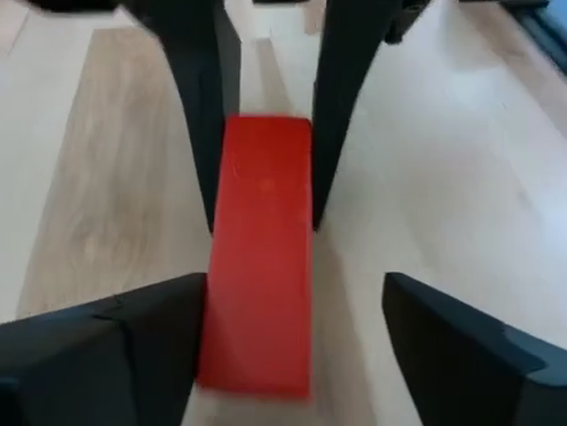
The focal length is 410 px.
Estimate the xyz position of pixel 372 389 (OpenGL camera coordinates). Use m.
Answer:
(0.025, -0.050, -0.116)

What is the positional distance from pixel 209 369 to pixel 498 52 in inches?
8.52

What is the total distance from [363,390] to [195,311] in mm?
57

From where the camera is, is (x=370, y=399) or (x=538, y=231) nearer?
(x=370, y=399)

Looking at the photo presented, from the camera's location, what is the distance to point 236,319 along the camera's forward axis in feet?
0.307

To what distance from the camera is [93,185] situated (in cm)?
16.1

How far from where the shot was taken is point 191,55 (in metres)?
0.115

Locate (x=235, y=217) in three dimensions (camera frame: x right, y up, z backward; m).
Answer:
(-0.013, -0.001, -0.106)

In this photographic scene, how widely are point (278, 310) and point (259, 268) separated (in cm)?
1.1

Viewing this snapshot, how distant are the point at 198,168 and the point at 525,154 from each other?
0.134m

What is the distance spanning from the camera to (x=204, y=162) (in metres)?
0.128

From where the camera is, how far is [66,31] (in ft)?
0.764

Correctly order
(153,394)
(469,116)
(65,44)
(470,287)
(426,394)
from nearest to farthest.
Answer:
(153,394) → (426,394) → (470,287) → (469,116) → (65,44)

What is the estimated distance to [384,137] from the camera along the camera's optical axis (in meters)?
0.179

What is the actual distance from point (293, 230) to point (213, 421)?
0.057 meters

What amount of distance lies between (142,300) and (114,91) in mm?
155

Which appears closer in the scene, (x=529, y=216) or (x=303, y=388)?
(x=303, y=388)

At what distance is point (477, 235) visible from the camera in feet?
0.489

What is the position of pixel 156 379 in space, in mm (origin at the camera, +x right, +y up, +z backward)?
(-21, -27, -66)

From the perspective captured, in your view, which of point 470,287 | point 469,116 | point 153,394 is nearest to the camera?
point 153,394

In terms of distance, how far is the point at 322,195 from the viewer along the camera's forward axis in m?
0.127

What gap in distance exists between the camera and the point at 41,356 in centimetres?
4.2

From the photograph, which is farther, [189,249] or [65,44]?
[65,44]
